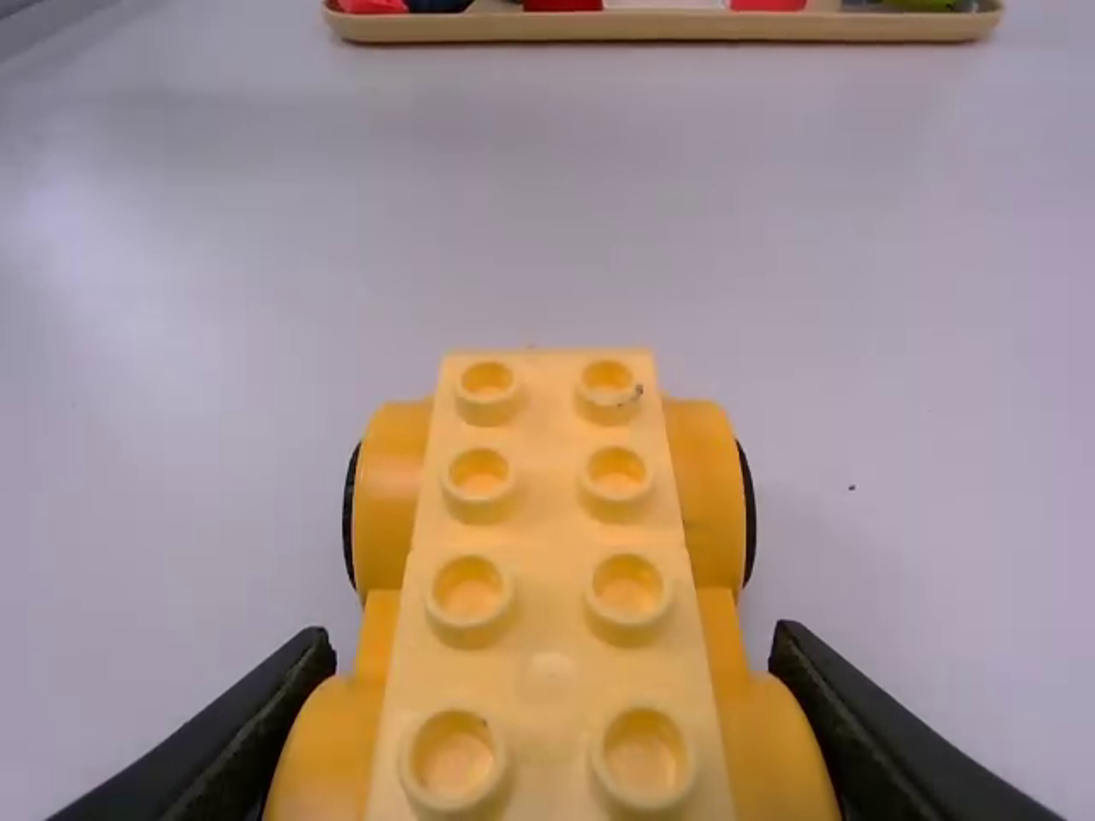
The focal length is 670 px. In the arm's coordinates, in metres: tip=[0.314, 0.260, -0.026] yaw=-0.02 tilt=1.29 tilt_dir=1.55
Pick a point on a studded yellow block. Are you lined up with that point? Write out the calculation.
Studded yellow block: at (550, 693)
Spot straight below the gripper: (554, 664)
Offset right in the image ≈ -0.001 m
Offset up in the image ≈ -0.016 m
Image right, in the arm's axes = (cos(yaw), sin(yaw)) = (cos(-0.02), sin(-0.02)) = (1.000, -0.020)
Image up, in the arm's axes = (-sin(yaw), cos(yaw)) = (0.020, 1.000)
Move = offset right · image right + offset up · image up = -0.001 · (1.000, -0.020) + (-0.016) · (0.020, 1.000) = (-0.001, -0.016) m
Target = tip + move = (0.314, 0.260) + (-0.001, -0.016) = (0.313, 0.244) m
Distance to move = √((-0.001)² + (-0.016)²) = 0.016 m
Lined up (within 0.02 m)? 0.016 < 0.02, so yes
